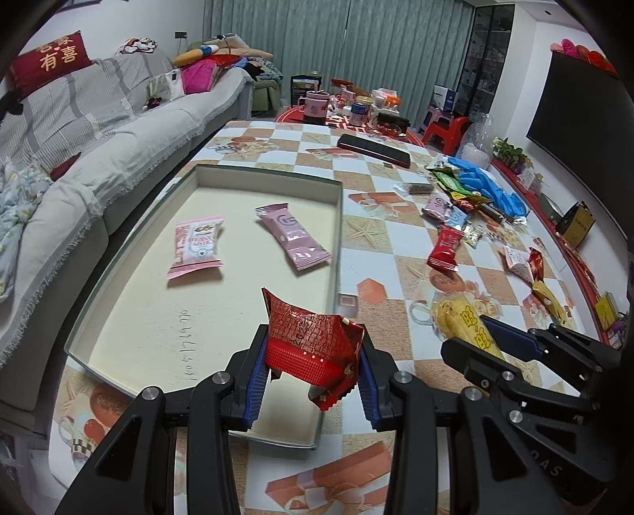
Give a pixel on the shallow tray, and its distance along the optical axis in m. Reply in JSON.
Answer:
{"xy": [337, 246], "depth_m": 0.241}

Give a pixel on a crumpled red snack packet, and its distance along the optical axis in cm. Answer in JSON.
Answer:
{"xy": [313, 345], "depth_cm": 9.6}

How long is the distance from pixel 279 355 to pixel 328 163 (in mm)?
383

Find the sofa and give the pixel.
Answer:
(100, 136)

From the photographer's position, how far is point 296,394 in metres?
0.16

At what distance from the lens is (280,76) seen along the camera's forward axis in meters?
1.91

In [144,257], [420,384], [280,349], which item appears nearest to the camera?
[420,384]

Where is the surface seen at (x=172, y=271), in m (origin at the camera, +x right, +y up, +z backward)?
(-0.127, 0.000, -0.199)

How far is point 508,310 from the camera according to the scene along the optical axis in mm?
235

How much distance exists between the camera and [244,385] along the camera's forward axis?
7.4 centimetres

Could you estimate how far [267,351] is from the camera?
0.10m

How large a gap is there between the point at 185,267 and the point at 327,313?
134 millimetres

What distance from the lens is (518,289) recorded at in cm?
26.2

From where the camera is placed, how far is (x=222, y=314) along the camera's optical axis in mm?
192

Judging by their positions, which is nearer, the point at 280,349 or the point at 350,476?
the point at 280,349

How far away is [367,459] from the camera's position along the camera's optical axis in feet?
0.44

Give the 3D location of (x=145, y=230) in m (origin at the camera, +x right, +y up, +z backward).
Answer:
(-0.177, 0.043, -0.214)

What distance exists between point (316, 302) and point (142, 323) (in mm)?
159

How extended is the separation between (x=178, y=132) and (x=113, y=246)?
66.5 cm

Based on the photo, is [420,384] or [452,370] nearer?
[420,384]
